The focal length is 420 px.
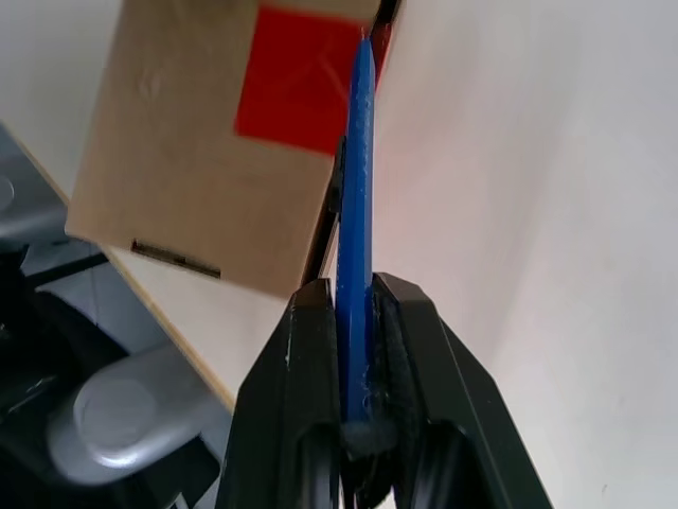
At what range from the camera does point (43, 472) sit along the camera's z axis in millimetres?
332

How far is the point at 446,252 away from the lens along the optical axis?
19.0 cm

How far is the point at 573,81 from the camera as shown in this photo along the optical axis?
0.181m

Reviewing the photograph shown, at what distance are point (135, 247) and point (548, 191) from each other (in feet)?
0.555

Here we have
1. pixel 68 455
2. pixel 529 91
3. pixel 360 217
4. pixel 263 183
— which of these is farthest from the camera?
pixel 68 455

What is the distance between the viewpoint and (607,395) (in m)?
0.180

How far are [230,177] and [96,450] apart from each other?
298 mm

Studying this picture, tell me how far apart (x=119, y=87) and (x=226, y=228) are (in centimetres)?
5.9

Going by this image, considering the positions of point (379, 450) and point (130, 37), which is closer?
point (379, 450)

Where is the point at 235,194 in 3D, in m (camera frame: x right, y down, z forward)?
(-0.030, -0.018, 0.128)

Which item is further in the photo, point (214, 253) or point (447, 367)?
point (214, 253)

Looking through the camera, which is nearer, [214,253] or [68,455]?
[214,253]

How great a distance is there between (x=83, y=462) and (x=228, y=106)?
0.327m

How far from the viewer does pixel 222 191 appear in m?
0.129

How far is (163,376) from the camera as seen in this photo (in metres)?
0.368

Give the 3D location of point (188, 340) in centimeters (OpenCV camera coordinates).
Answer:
(-7.1, 4.3, 20.5)

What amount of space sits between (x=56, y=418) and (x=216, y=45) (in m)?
0.341

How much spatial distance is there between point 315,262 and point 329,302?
4.8 centimetres

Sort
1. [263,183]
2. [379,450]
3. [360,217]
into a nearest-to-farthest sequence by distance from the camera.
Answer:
[379,450], [360,217], [263,183]

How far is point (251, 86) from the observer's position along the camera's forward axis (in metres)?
0.128

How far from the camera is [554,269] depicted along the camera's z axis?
0.183 meters

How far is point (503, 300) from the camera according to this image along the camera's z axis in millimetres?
187

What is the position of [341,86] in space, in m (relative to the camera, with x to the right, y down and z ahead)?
(0.003, -0.050, 0.124)
